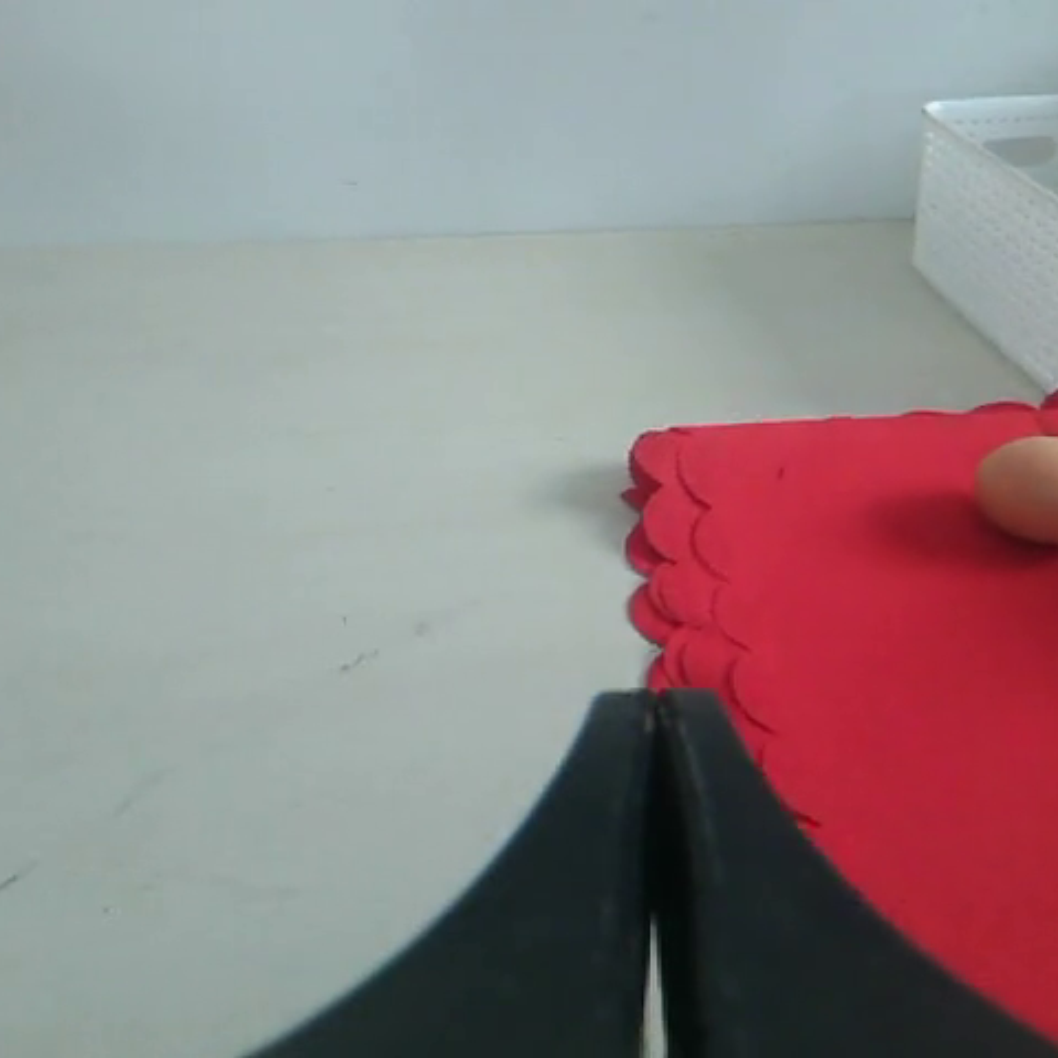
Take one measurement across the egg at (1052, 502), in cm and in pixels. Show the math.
True size ≈ 4.1 cm
Opposite edges: (1052, 437), (1052, 543)
Size in pixels = 543 - 437 = 106 px
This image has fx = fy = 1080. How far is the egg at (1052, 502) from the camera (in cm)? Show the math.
Distance from the camera = focal length * true size / size in pixels = 1080 * 4.1 / 106 = 41.8 cm
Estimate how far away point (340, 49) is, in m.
0.585
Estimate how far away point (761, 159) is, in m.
0.666
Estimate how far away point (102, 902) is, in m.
0.295
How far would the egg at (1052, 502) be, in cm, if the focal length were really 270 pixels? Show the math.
Distance from the camera = focal length * true size / size in pixels = 270 * 4.1 / 106 = 10.4 cm
